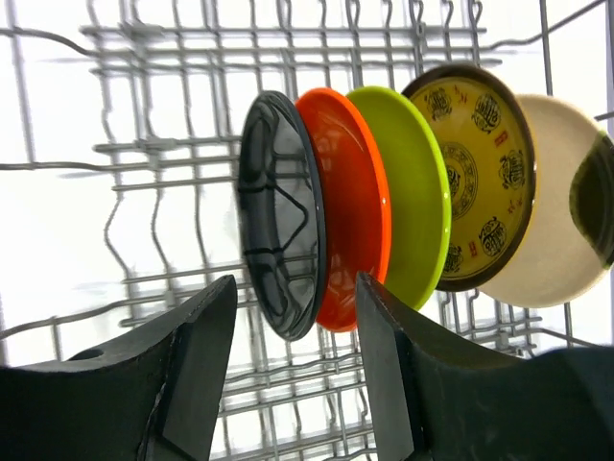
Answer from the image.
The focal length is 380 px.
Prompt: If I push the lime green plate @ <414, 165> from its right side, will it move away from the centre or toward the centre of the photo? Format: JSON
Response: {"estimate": "toward the centre"}

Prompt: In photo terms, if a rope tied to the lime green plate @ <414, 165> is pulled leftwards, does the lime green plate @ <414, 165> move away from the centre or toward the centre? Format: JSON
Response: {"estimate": "toward the centre"}

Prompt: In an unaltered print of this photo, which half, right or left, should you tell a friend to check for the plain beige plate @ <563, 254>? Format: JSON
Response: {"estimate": "right"}

